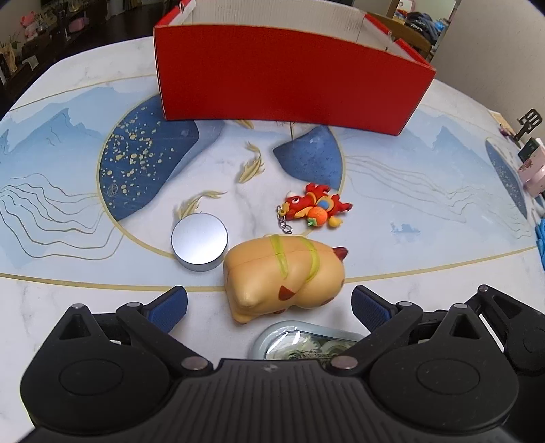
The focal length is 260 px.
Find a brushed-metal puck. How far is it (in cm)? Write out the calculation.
Position in the image: (199, 241)
Edge pixels: (193, 271), (204, 213)
Span in the image = √((204 − 193)² + (271 − 213)²) = 59 px
Real span ≈ 4.2 cm
Depth = focal length × real span ÷ span in the image = 260 × 4.2 ÷ 59 = 18.5 cm
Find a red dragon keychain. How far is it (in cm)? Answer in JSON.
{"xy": [315, 208], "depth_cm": 19.7}
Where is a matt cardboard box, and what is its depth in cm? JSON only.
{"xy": [290, 82], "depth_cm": 21.3}
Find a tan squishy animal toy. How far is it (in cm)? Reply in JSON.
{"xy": [283, 276], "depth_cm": 13.1}
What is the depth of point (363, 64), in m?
0.192
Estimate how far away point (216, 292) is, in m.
0.167
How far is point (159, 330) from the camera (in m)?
0.076
